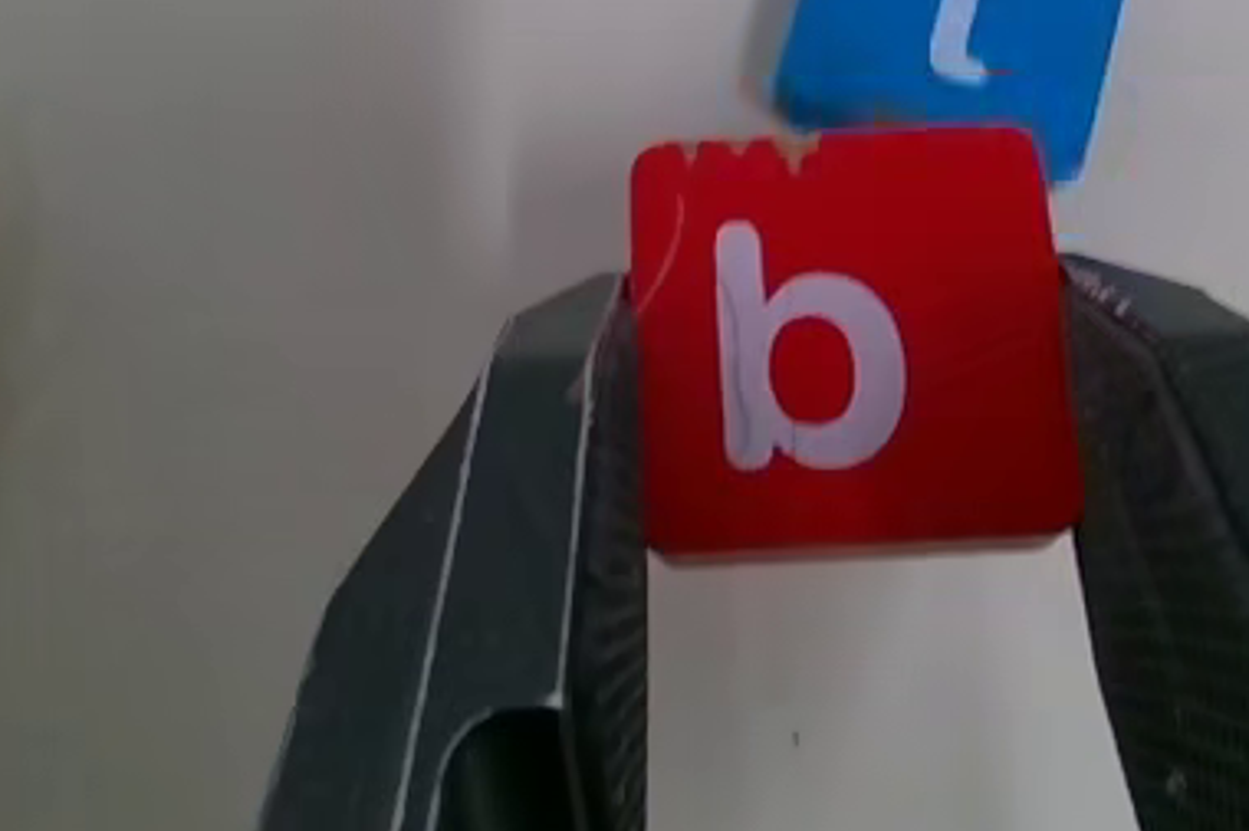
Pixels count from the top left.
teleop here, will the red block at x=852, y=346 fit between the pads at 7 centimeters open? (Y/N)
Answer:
Y.
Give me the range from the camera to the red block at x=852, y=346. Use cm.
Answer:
~9.4 centimeters.
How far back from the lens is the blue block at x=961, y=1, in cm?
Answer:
~13.2 centimeters.
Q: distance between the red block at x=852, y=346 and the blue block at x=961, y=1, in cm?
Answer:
~5.2 centimeters.
